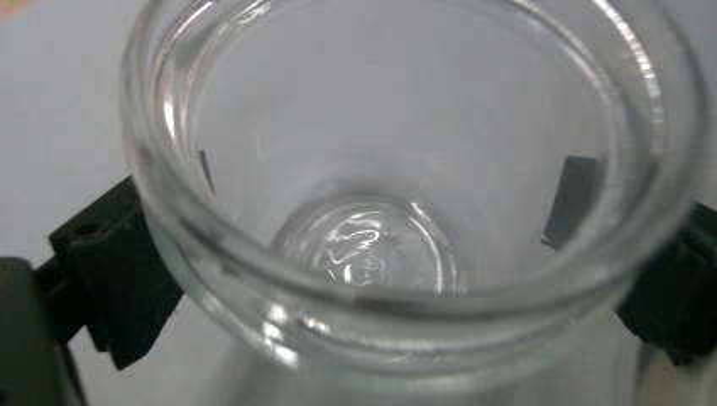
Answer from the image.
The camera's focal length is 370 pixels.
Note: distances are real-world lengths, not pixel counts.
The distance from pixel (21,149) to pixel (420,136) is 0.179 m.
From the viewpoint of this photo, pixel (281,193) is 0.153 m away.
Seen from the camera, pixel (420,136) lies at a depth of 0.177 m.
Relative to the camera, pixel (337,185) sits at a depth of 0.159 m.
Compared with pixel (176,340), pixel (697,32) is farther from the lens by 0.091 m.
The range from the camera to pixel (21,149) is 0.160 m.
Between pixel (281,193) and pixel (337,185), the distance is 0.024 m.
